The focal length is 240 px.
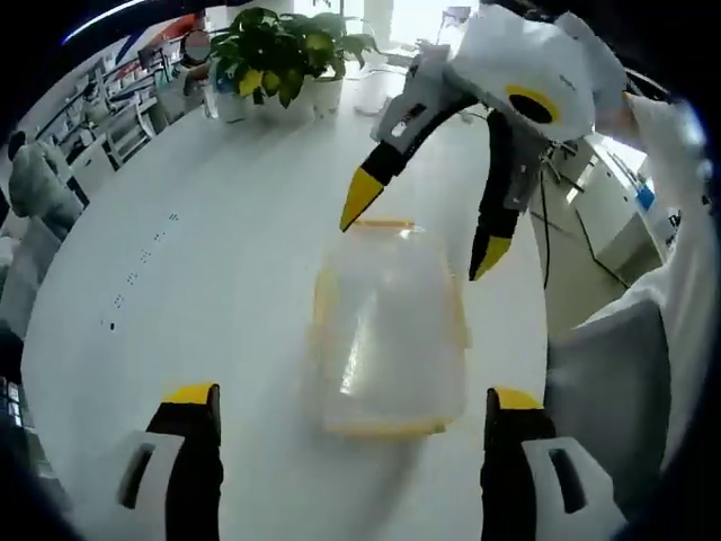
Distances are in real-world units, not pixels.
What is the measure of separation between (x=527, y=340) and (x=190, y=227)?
0.502 metres

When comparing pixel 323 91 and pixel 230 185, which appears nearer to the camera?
pixel 230 185

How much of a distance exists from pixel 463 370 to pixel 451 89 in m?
0.246

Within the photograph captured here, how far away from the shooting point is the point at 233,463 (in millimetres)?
155

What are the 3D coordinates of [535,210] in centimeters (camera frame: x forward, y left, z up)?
(162.7, -157.0, 60.5)

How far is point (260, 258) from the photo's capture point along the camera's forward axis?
10.83 inches

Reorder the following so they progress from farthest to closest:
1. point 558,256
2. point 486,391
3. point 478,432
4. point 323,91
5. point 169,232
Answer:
point 558,256 → point 323,91 → point 169,232 → point 486,391 → point 478,432

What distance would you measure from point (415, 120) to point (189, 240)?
331 millimetres

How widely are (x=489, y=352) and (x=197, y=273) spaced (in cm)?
36.8

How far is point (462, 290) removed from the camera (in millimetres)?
269

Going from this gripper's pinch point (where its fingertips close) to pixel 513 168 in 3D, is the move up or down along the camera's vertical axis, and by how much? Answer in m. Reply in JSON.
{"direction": "up", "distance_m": 0.128}

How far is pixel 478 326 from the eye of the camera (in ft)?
0.806

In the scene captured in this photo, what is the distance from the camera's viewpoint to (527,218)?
1.154 ft

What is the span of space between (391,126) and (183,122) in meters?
0.966

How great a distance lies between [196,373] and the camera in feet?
0.650

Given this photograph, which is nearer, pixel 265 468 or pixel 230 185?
pixel 265 468

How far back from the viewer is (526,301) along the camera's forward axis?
26.5cm

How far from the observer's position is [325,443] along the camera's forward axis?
0.179 metres

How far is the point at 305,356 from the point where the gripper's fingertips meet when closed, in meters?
0.111

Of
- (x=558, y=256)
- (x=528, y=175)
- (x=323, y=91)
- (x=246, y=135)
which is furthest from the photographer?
(x=558, y=256)

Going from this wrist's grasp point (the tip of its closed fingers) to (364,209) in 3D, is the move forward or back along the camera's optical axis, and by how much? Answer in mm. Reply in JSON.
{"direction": "forward", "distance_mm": 32}

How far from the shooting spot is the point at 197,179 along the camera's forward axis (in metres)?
0.361

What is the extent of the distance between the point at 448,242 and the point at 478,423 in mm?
228

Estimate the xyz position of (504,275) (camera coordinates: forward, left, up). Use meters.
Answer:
(0.284, -0.199, 0.004)

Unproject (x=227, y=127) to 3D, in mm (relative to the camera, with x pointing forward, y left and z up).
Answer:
(488, 364, 415)

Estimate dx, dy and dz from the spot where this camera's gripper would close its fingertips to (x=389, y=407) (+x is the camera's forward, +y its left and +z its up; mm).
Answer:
(72, -31, -68)

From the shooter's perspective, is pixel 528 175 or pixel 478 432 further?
pixel 478 432
